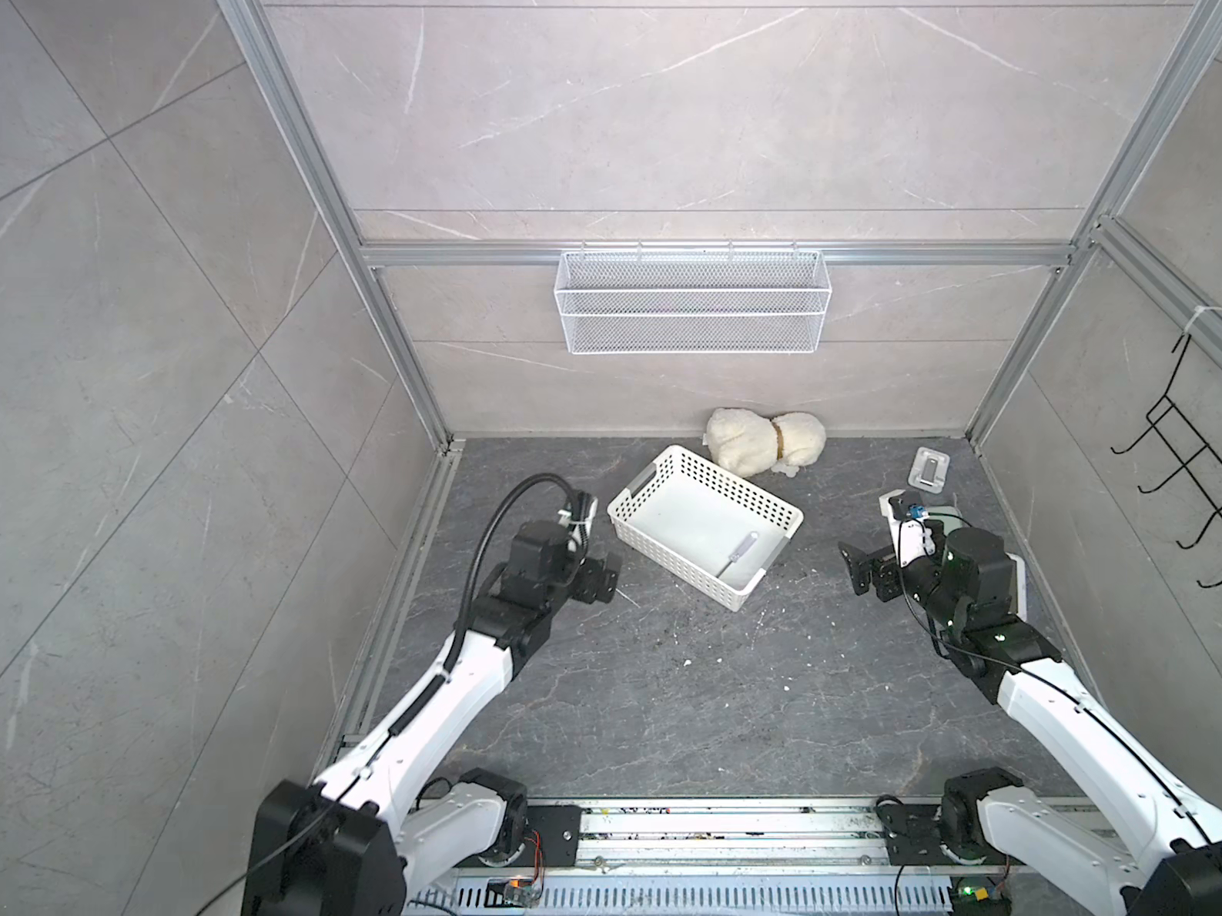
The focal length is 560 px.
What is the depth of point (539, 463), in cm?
118.7
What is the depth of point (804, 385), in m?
1.19
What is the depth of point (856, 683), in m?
0.89
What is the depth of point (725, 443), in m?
1.10
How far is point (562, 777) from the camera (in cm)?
80.3
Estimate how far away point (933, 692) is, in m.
0.88
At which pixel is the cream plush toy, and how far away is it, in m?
(746, 442), 1.088 m
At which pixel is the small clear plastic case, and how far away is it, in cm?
(930, 465), 116.2 cm
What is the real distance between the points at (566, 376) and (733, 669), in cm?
66.6
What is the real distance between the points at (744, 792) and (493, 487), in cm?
72.8
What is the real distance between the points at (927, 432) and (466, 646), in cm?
109.3
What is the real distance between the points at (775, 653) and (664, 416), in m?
0.56
